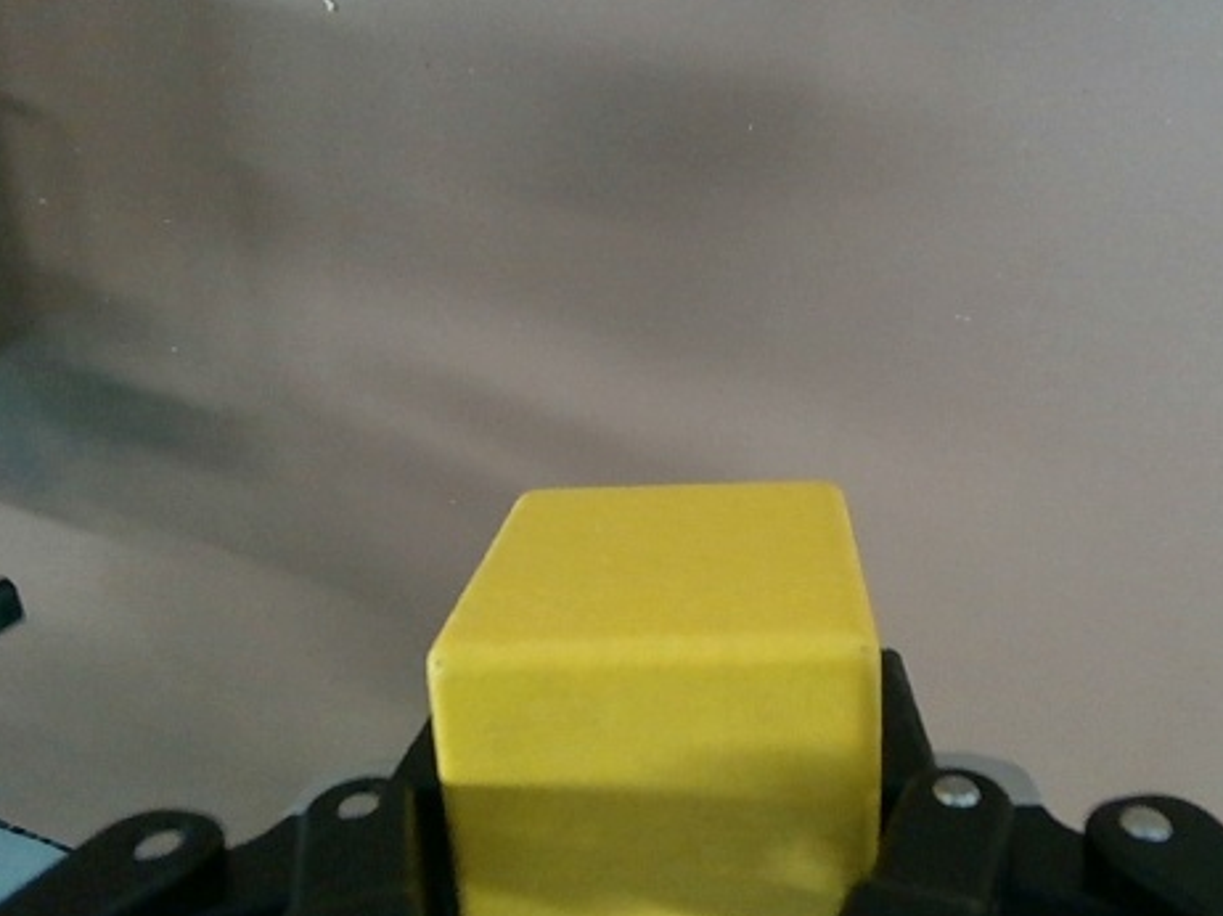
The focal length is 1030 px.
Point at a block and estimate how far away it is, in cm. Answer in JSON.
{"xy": [652, 665], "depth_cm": 11.4}
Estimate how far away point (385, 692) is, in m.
0.661
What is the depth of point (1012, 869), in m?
0.106
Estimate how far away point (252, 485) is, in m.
0.605
